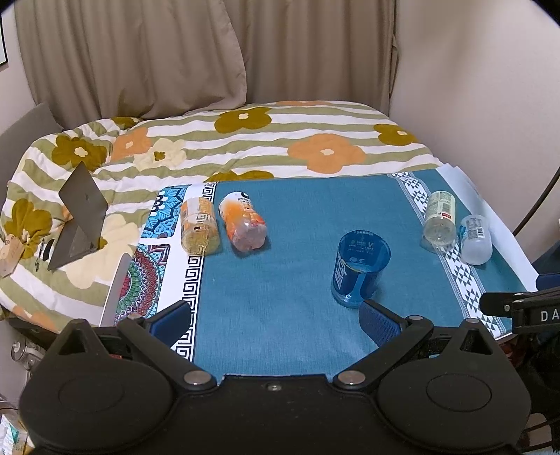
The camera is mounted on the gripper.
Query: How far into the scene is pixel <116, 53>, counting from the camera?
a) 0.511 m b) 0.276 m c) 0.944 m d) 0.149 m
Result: c)
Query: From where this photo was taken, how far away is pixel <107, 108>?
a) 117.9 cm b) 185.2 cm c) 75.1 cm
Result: a)
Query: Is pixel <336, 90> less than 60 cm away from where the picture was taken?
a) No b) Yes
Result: a)
